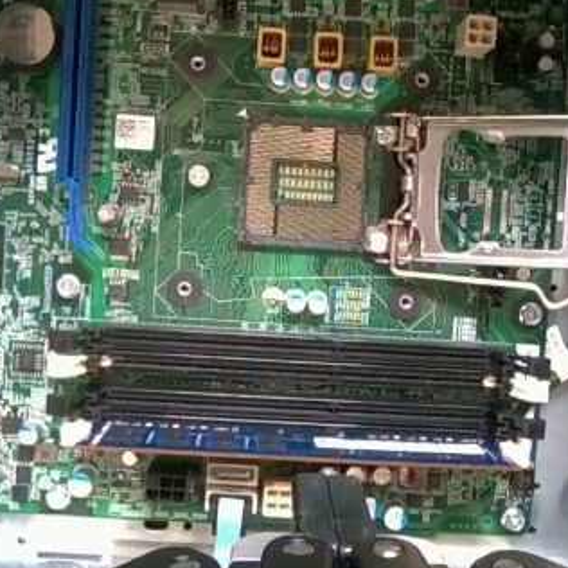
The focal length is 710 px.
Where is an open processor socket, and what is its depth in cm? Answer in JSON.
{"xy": [301, 182], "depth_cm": 24.0}
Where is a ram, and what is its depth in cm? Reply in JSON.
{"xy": [293, 441], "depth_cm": 23.1}
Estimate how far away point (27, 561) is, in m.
0.256
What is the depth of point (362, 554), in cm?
11.4
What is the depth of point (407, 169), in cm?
23.6
